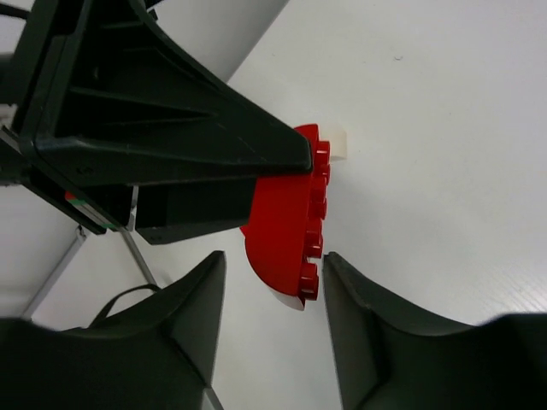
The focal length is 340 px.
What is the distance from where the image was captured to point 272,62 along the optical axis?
44.9 cm

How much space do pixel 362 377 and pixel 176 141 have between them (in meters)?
0.090

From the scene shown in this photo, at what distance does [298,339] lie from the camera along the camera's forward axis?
0.359 metres

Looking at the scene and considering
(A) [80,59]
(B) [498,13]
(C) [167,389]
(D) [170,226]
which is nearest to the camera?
(C) [167,389]

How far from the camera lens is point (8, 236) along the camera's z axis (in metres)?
0.544

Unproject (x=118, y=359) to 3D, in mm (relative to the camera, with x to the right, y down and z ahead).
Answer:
(-23, 22, 48)

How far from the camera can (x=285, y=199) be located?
0.368ft

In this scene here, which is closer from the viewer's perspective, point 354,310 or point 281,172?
point 354,310

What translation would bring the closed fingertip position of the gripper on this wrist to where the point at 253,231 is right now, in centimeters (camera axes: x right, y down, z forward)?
(-0.6, -1.4, -3.7)

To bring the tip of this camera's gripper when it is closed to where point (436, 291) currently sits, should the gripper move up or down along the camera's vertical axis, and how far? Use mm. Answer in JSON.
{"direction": "down", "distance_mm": 53}

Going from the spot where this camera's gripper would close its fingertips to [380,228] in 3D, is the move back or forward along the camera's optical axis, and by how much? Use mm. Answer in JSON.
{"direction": "forward", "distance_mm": 188}

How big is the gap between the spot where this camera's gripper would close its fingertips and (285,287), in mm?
45

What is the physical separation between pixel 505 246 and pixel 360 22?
0.291m

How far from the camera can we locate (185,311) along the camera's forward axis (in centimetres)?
8.3

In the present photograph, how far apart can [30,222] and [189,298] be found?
604 mm

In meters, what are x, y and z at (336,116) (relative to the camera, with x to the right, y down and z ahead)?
(0.065, -0.106, 0.385)

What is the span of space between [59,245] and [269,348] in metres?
0.475

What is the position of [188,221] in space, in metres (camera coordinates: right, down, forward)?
(-0.040, 0.005, 0.147)

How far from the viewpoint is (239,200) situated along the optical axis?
0.148m

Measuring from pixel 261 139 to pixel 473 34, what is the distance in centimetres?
32.6

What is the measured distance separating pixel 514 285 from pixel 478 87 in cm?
18.4

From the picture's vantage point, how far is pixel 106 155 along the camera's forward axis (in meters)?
0.100

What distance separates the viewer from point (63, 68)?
107 millimetres

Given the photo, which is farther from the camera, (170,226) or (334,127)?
(334,127)

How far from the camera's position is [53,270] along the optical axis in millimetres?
649

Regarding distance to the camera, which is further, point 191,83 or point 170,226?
point 170,226

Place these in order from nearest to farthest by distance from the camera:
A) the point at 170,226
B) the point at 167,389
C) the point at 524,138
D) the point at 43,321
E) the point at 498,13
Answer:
1. the point at 167,389
2. the point at 170,226
3. the point at 524,138
4. the point at 498,13
5. the point at 43,321
